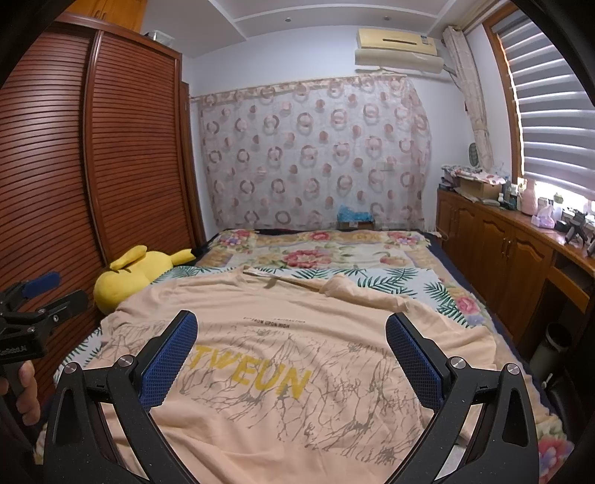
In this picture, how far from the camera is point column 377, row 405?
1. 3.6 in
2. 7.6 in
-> 2.
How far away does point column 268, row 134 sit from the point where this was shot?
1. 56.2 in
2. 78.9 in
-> 2.
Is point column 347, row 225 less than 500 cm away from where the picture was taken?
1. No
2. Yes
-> 2.
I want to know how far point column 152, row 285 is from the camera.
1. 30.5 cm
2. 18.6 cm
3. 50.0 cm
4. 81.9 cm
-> 3.
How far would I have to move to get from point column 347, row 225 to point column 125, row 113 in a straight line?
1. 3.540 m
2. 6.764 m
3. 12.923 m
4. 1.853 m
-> 4.
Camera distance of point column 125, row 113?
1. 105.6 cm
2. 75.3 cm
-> 2.
